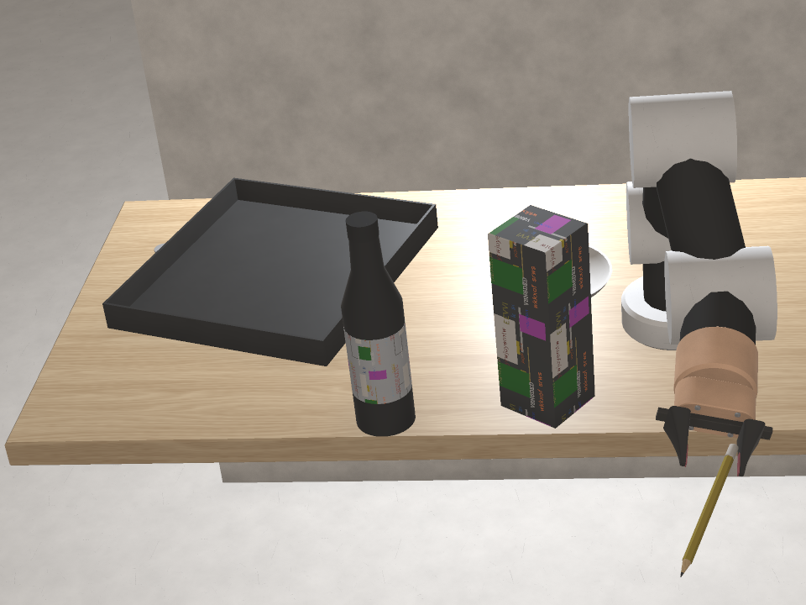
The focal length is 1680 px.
Q: I need to know which is nearer the camera, the tray at pixel x=264, y=270 or the surface at x=736, y=576. Use a full sentence.
A: Between the tray at pixel x=264, y=270 and the surface at x=736, y=576, the one closer to the camera is the tray at pixel x=264, y=270.
Q: What's the 3D distance the box at pixel x=542, y=314 to the pencil at pixel x=709, y=507 in centimetres? Use a full sentence.
A: The actual distance between the box at pixel x=542, y=314 and the pencil at pixel x=709, y=507 is close to 30 cm.
Q: depth from camera for the box at pixel x=542, y=314
Report lengths in centimetres. Use a full sentence.
A: In this image, the depth of the box at pixel x=542, y=314 is roughly 159 cm.
